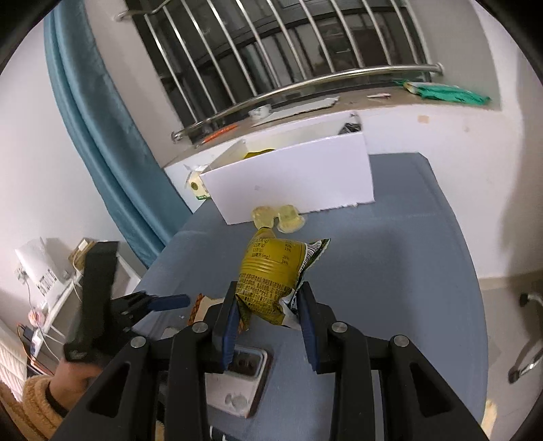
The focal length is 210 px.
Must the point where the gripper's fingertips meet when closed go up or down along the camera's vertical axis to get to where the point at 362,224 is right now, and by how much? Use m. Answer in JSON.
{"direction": "up", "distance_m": 0.050}

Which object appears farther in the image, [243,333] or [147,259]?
[147,259]

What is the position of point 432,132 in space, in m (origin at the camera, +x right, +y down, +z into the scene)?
(0.385, -0.237, 0.328)

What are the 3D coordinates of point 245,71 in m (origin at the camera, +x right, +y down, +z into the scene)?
(-0.098, -0.737, 0.735)

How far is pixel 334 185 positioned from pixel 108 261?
0.300m

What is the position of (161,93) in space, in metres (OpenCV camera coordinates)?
(-0.512, -0.682, 0.744)

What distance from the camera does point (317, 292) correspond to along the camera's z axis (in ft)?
0.733

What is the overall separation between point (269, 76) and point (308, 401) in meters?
1.075

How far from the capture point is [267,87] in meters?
0.808

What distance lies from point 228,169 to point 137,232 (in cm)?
62.9

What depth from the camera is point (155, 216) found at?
70.1 centimetres

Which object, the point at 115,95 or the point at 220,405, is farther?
the point at 115,95

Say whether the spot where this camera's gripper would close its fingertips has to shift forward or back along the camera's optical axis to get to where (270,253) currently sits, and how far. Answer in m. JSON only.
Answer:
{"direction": "back", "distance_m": 0.024}

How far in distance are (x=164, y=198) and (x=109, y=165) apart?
0.258m

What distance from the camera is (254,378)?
0.529 feet

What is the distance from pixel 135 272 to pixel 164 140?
69.0 centimetres

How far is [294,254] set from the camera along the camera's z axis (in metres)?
0.106

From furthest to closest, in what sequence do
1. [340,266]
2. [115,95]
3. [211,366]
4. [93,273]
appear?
[115,95] > [340,266] > [93,273] > [211,366]

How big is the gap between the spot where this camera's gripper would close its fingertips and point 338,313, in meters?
0.106

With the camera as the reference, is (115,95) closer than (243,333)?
No

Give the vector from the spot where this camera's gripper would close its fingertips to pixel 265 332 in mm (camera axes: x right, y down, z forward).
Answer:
(-3, 70, 78)

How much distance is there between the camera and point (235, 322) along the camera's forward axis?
8.9 centimetres

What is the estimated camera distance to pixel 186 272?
1.129ft

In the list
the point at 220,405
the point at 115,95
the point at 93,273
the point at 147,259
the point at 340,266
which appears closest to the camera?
the point at 93,273

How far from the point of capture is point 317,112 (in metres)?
0.463

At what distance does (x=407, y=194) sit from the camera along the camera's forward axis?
0.283 metres

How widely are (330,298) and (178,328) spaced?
0.205 meters
